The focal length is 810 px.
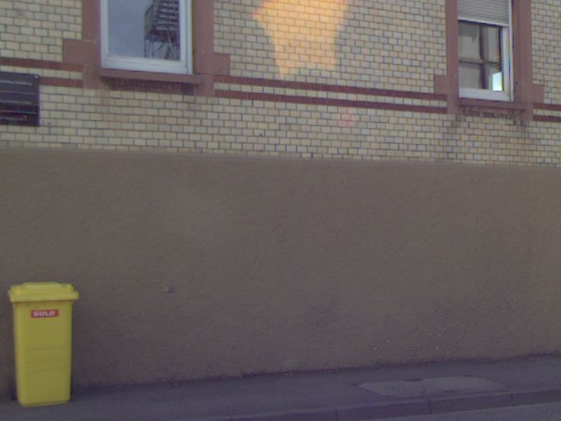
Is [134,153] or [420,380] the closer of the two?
[420,380]

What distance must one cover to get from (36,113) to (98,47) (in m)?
1.01

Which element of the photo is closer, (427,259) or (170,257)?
(170,257)

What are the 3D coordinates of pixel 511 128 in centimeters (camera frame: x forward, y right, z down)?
(1066, 309, -105)

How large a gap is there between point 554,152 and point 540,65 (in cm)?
115

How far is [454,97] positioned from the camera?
10239 millimetres

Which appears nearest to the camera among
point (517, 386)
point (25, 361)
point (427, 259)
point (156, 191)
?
point (25, 361)

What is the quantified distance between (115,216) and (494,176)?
485 centimetres

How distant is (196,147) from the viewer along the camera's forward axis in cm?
894

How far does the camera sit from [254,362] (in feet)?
29.6

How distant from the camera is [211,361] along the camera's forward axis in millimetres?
8870

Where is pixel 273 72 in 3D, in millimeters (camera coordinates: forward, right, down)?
(9317, -59, -1500)

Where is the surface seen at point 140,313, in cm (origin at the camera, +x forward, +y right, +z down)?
(858, -144, 103)

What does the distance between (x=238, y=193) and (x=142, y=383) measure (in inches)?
88.3

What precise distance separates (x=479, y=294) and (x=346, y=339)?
6.53ft

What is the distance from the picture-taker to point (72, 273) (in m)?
8.37

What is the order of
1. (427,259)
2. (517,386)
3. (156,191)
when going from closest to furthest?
(517,386) → (156,191) → (427,259)

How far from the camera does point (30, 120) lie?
328 inches

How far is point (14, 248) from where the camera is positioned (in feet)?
26.8

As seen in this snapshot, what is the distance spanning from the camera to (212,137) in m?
9.02

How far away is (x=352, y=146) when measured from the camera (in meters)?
9.65

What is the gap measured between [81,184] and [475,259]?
493 centimetres

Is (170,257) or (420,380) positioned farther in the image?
(170,257)
